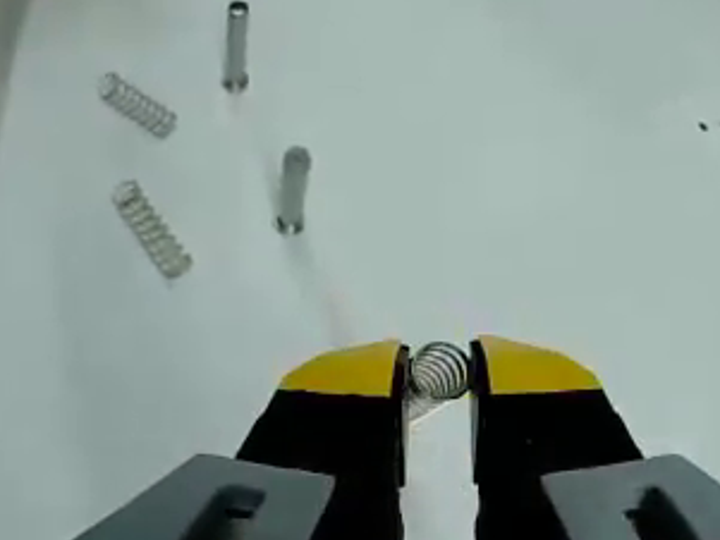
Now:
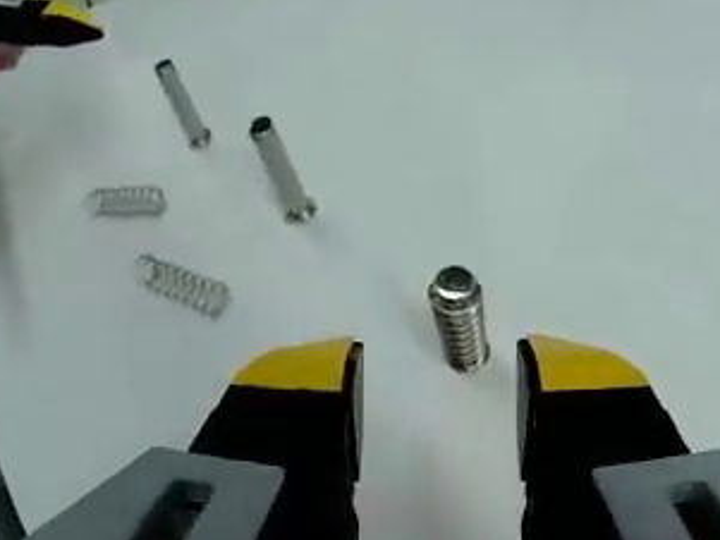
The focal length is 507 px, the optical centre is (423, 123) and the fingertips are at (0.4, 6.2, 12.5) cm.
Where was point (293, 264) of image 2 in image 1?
[260, 270]
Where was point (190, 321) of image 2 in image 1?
[144, 269]
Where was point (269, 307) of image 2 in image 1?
[222, 301]
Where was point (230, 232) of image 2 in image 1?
[218, 198]
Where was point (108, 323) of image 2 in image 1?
[67, 222]
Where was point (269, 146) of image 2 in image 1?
[295, 173]
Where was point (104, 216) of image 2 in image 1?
[109, 104]
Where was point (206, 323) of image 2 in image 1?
[159, 281]
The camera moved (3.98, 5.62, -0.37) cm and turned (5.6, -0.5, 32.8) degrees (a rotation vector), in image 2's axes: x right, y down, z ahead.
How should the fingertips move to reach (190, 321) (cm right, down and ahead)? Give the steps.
Match in image 1: (144, 269)
Lens distortion: too large to triangulate
Estimated depth ≈ 19.9 cm
Right of the camera ≈ -10.5 cm
Down from the camera ≈ 8.9 cm
Offset = (right, down, depth) - fingertips = (-10.5, 8.9, 19.9) - (0.4, 6.2, 12.5) = (-10.9, 2.7, 7.4) cm
Would closing now pinch that exact spot? no
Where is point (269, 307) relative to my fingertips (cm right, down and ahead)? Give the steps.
Match in image 1: (222, 301)
Lens distortion: too large to triangulate
Estimated depth ≈ 20.3 cm
Right of the camera ≈ -6.7 cm
Down from the camera ≈ 8.0 cm
Offset = (right, down, depth) - fingertips = (-6.7, 8.0, 20.3) - (0.4, 6.2, 12.5) = (-7.1, 1.8, 7.8) cm
Would closing now pinch that exact spot? no
